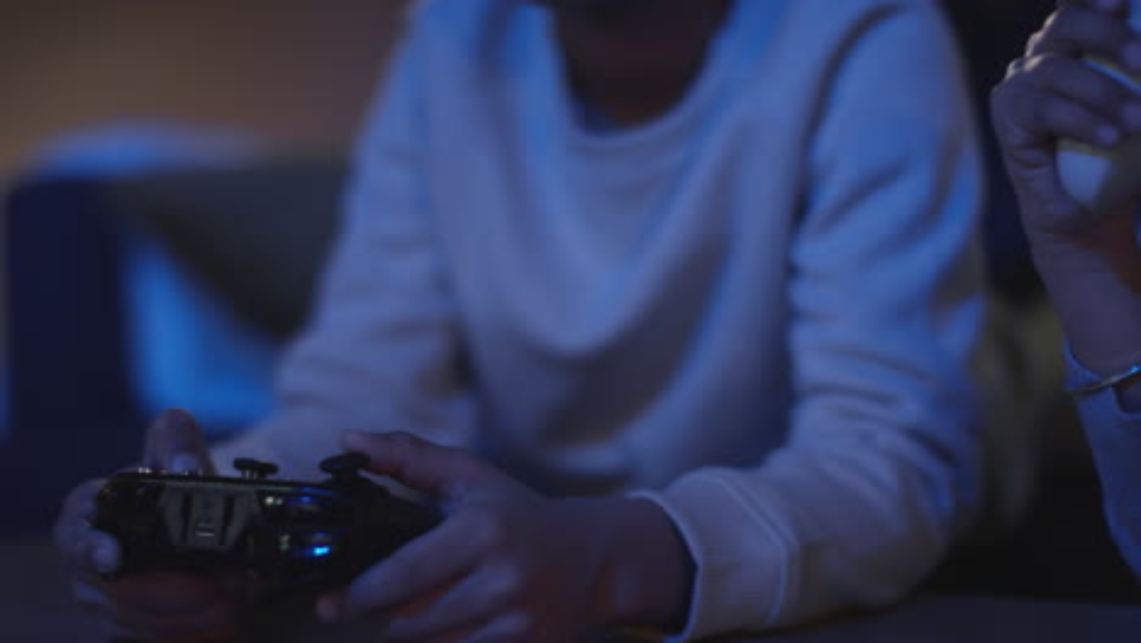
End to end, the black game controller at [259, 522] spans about 14.0 cm.
